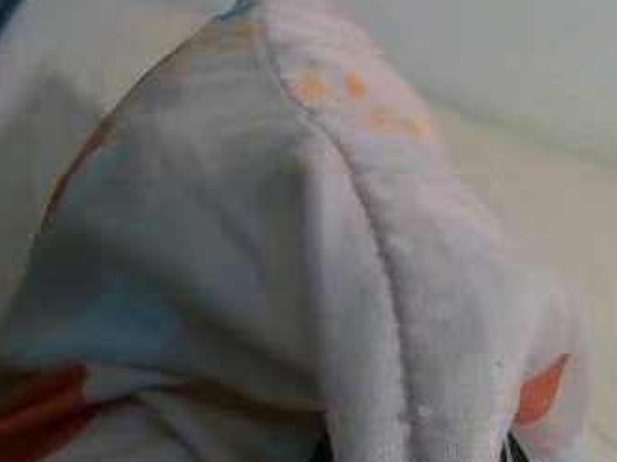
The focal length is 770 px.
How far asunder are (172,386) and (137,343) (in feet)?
0.041

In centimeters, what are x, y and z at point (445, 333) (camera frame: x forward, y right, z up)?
(8.1, 1.5, -1.1)

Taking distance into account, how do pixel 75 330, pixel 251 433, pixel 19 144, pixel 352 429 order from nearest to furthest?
pixel 352 429 → pixel 251 433 → pixel 75 330 → pixel 19 144

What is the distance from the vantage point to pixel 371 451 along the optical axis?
7.4 centimetres

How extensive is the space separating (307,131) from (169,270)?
0.114 feet

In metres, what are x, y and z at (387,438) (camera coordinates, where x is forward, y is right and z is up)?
(0.074, 0.008, -0.020)

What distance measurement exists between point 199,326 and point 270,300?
0.021 m

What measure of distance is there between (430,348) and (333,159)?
0.045m

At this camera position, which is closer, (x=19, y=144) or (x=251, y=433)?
(x=251, y=433)

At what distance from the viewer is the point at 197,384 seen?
12.6 cm

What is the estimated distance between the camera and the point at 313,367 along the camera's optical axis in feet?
0.310

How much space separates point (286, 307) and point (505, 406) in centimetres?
3.8

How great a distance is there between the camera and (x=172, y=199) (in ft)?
0.472

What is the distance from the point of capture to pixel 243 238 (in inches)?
4.86

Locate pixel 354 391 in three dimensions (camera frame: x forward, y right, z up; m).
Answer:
(0.079, 0.005, -0.017)

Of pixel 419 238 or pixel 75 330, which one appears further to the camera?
pixel 75 330

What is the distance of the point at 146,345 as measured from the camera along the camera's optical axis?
13.6 cm

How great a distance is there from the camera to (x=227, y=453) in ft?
0.374

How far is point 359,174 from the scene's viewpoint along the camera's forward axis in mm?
112

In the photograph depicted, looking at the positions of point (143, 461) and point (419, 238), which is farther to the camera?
point (143, 461)

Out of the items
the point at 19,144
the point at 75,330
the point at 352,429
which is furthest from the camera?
the point at 19,144

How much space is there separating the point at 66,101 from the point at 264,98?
52.2 centimetres

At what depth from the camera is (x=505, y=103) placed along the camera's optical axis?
2.811 ft
